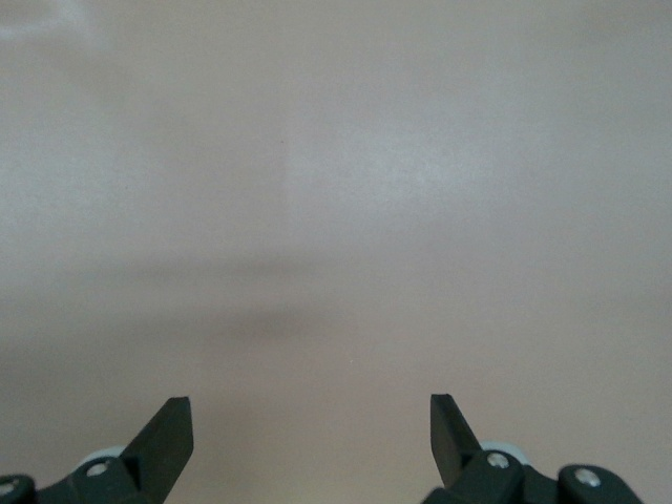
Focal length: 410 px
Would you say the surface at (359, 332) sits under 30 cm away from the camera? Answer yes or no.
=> no
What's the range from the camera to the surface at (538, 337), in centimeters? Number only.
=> 64.2
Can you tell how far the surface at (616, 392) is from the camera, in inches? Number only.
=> 25.6
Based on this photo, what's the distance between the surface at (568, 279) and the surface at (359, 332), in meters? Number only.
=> 0.337
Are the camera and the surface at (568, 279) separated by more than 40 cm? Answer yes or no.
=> yes
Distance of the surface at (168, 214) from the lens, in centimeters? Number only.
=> 61.7
